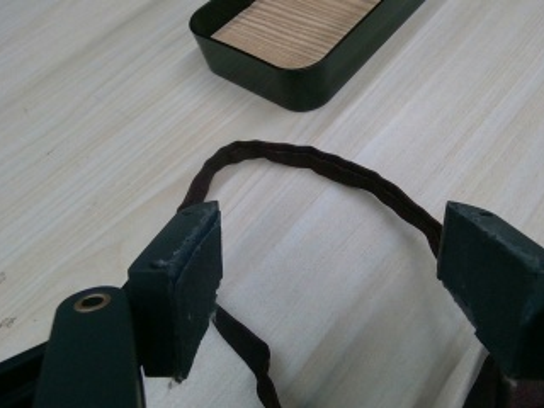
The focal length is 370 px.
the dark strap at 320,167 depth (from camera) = 0.188 m
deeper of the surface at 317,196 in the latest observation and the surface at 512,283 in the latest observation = the surface at 317,196 in the latest observation
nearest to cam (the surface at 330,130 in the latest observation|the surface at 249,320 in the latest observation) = the surface at 249,320 in the latest observation
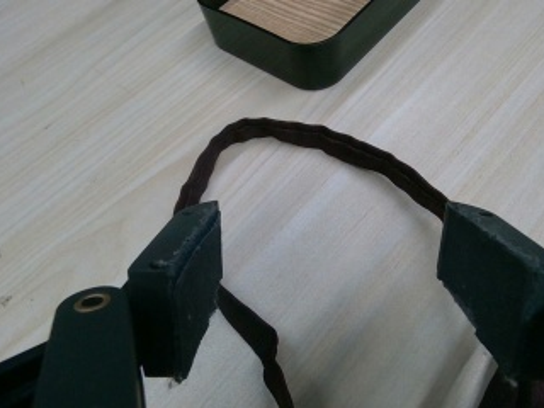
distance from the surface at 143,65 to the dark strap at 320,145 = 0.132 m
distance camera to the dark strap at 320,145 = 0.182 m
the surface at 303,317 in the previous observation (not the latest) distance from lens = 0.155 m
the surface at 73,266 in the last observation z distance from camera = 0.177 m
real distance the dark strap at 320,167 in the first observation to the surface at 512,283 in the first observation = 0.126 m
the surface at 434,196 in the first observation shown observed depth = 0.169 m
